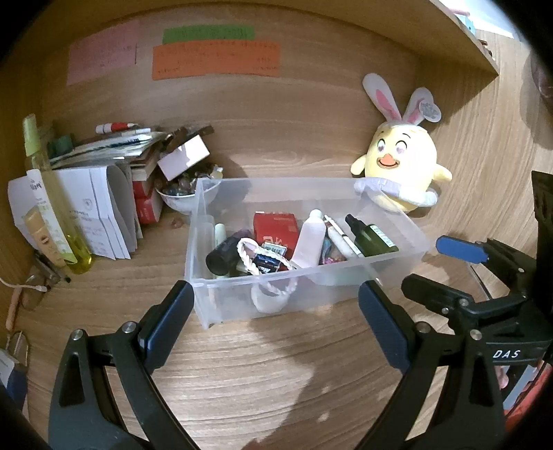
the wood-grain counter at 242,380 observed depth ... 146 millimetres
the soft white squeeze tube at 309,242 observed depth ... 244 millimetres
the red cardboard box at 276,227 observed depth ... 267 millimetres
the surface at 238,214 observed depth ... 296 millimetres
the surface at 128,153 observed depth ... 185 millimetres
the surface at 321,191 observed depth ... 309 millimetres
